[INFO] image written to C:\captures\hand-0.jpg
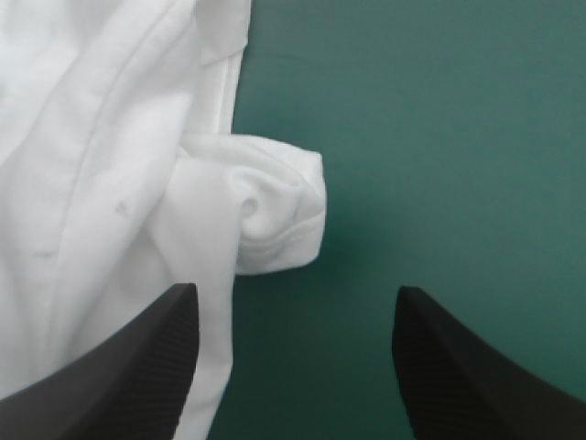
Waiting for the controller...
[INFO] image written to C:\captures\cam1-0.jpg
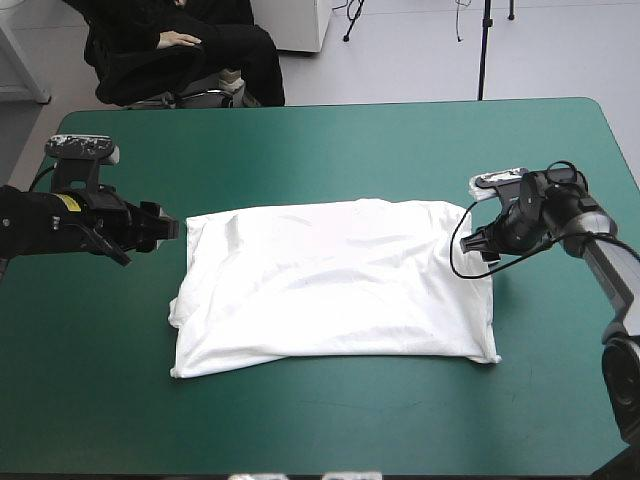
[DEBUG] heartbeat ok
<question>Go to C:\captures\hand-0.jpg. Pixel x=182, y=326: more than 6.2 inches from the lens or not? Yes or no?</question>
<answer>no</answer>
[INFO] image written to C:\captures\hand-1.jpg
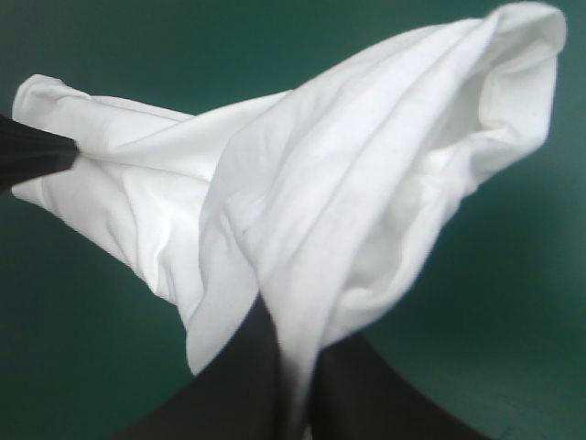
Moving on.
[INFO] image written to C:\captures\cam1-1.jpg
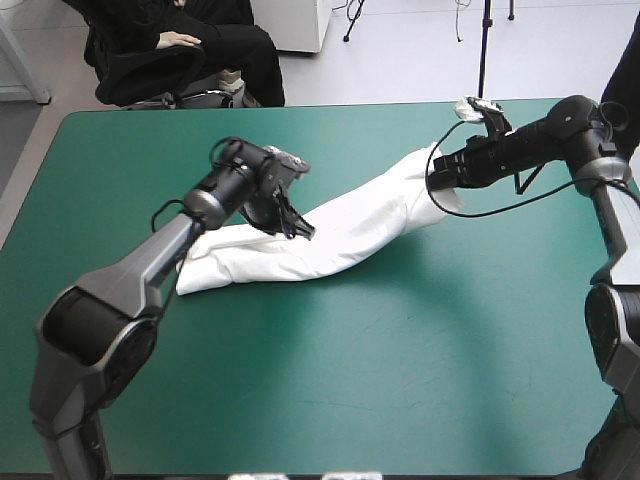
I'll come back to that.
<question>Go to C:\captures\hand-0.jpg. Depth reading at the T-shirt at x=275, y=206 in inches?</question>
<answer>around 5.7 inches</answer>
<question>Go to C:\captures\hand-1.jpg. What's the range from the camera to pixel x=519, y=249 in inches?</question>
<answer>around 9.0 inches</answer>
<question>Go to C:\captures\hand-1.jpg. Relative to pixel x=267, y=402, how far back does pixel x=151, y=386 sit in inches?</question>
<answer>around 10.8 inches</answer>
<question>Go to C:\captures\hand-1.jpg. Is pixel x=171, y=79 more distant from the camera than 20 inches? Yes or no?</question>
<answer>no</answer>
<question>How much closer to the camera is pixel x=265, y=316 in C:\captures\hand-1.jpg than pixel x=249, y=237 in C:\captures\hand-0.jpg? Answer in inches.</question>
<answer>1.8 inches</answer>
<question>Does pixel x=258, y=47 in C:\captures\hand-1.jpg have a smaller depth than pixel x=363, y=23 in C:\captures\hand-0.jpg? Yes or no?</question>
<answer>no</answer>
